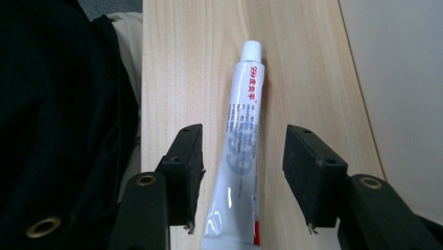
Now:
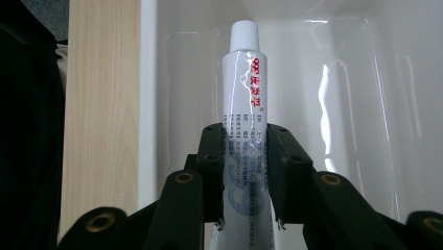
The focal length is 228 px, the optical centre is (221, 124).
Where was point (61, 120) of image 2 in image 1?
[119, 80]
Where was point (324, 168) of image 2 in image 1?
out of view
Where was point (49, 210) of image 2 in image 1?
[105, 190]
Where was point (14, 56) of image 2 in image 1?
[66, 14]
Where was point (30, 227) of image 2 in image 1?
[82, 211]
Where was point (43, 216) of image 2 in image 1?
[98, 196]
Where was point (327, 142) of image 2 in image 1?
out of view
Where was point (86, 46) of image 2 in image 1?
out of view
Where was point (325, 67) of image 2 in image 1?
out of view
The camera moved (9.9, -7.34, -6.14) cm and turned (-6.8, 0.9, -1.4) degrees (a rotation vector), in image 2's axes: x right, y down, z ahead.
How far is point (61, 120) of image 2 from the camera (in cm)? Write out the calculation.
Match in image 1: (119, 80)
Lens distortion: small
Corrected for the turn = (119, 80) rotated by (6.8, -0.9, 1.4) degrees = (113, 48)
Disparity in y = 48 − 120 = -72 px
Pixels from centre = 48 − 124 = -76 px
Depth = (focal length × move down − pixels from centre × move ahead) ÷ disparity = (228 × (-7.34) − (-76) × (-6.14)) ÷ (-72) = (-1673.52 − 466.64) ÷ (-72) = -2140.16 ÷ (-72) = 29.7 cm
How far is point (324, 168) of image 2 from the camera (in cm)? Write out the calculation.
Match in image 1: out of view, so can't triangulate
Estimated depth ≈ 20.4 cm
